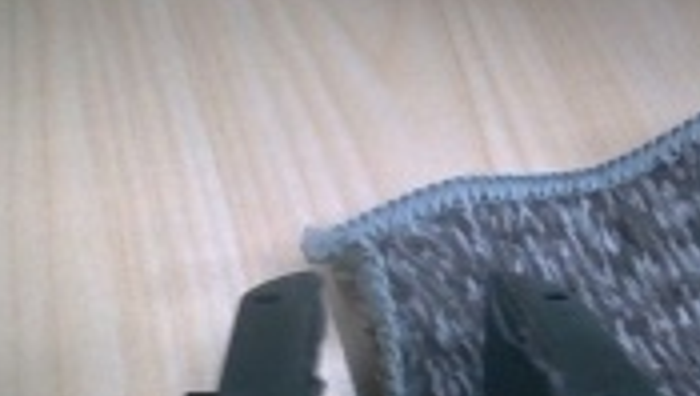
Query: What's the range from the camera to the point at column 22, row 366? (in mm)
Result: 118 mm
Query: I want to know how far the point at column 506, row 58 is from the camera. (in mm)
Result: 157 mm
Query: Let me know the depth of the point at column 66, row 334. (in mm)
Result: 121 mm
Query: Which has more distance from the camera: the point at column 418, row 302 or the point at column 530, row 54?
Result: the point at column 530, row 54
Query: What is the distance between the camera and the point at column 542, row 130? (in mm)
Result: 147 mm
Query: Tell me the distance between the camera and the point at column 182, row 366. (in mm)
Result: 118 mm
